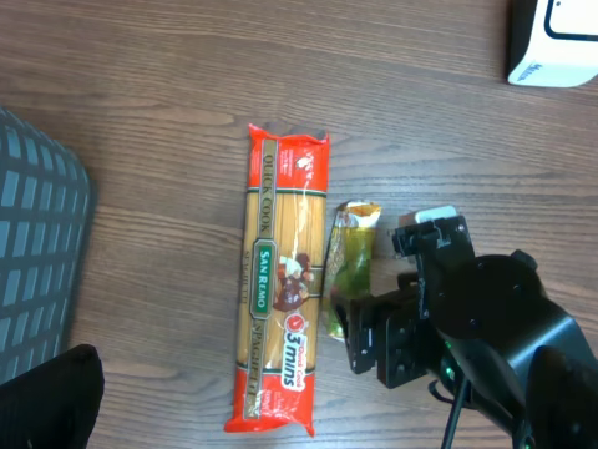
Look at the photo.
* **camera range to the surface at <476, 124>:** 448mm
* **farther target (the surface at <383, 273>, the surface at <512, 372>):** the surface at <383, 273>
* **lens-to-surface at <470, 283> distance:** 222mm
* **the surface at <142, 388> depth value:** 436mm
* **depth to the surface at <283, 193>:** 410mm
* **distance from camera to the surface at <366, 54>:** 453mm
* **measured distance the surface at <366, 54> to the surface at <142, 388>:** 442mm
